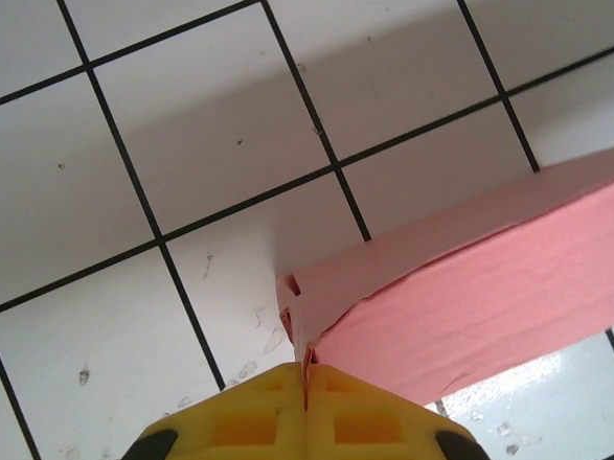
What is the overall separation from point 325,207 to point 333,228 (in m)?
0.012

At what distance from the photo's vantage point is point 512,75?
22.8 centimetres

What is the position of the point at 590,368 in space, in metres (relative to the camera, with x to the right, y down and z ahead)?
(0.151, 0.074, 0.221)

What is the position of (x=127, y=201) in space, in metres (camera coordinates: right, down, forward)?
(-0.094, -0.015, 0.213)

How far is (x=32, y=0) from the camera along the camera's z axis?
0.215 metres

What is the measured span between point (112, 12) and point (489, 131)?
0.694 feet

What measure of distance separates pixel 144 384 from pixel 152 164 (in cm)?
11.3

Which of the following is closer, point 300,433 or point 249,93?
point 300,433

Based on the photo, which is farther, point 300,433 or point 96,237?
point 96,237

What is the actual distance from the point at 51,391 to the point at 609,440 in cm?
29.2

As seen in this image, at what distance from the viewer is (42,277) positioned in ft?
0.683

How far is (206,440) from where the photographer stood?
61 millimetres

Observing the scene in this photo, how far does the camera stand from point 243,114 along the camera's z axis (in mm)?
218

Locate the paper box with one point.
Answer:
[487,296]

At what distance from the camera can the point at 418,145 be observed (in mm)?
223

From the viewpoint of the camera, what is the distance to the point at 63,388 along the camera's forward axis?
0.675 feet

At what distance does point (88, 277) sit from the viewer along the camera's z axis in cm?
20.9
